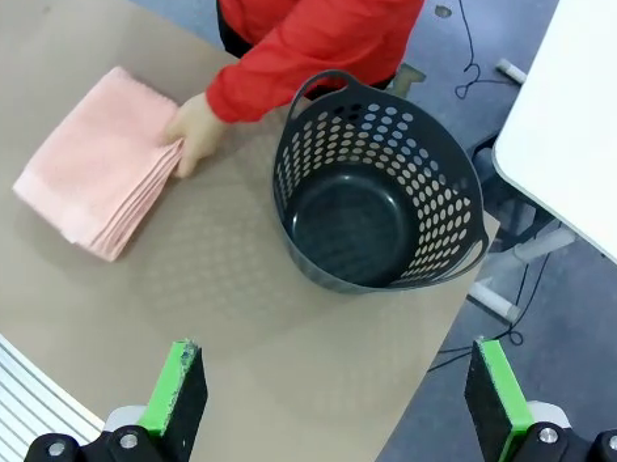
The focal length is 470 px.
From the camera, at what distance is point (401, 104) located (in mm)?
574

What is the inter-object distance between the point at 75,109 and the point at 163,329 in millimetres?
365

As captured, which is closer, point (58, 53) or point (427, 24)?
point (58, 53)

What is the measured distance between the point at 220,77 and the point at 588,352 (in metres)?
1.763

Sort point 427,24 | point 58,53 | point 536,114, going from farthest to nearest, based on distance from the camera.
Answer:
point 427,24, point 536,114, point 58,53

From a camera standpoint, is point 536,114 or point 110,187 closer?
point 110,187

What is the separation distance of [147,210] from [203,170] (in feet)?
0.356

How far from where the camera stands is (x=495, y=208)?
1.538 meters

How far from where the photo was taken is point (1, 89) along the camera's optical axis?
2.364ft

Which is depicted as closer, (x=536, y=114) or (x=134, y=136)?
(x=134, y=136)

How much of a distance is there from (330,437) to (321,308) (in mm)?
192

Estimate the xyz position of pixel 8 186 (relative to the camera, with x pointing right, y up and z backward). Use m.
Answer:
(-0.500, 0.074, -0.678)

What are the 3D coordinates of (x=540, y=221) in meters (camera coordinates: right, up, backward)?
(0.793, 0.031, -1.491)

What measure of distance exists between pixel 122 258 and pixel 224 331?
189 millimetres

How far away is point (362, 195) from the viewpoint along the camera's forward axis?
726mm

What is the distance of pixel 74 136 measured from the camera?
64.8cm

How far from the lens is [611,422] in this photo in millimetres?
1563

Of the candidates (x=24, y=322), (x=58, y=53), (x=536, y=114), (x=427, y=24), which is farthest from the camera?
(x=427, y=24)

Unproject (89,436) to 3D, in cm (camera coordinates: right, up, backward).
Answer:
(-38.5, -35.9, -71.6)

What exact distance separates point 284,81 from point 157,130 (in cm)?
22.8

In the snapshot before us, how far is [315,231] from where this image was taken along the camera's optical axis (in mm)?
708

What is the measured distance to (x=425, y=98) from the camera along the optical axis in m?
1.847

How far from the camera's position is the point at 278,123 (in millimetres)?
757
